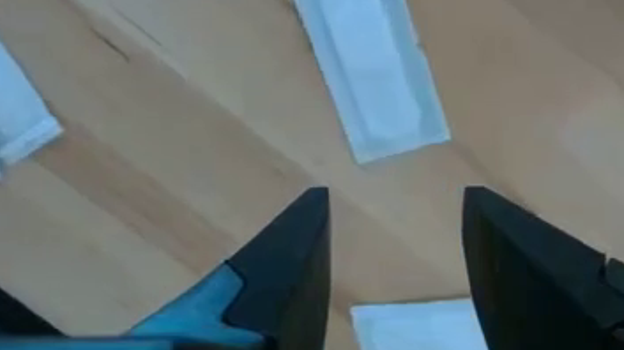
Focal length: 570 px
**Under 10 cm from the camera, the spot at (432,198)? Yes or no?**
no

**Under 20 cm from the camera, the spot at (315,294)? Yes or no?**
yes

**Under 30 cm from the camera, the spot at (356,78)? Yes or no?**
yes

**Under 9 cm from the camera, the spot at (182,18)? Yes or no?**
no

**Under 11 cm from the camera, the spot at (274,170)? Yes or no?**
no

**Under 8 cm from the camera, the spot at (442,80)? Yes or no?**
no

